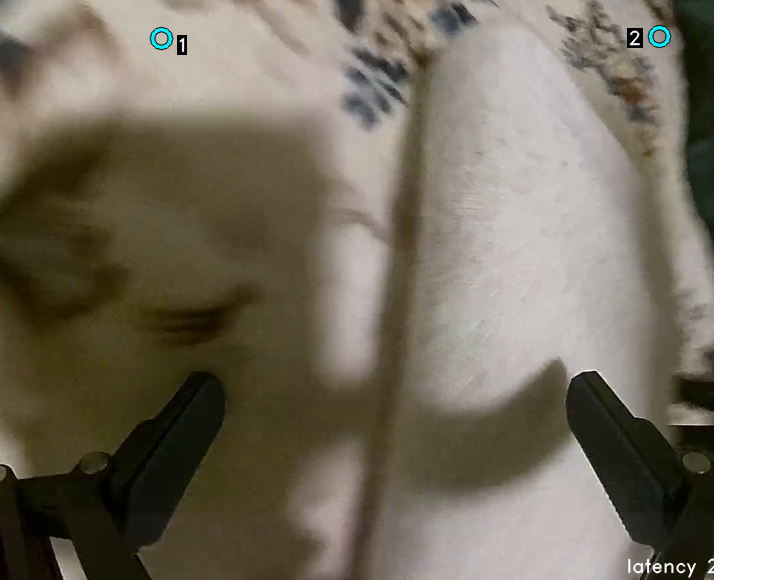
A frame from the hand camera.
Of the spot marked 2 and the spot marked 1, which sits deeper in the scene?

The spot marked 2.

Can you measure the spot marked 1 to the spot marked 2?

734 millimetres.

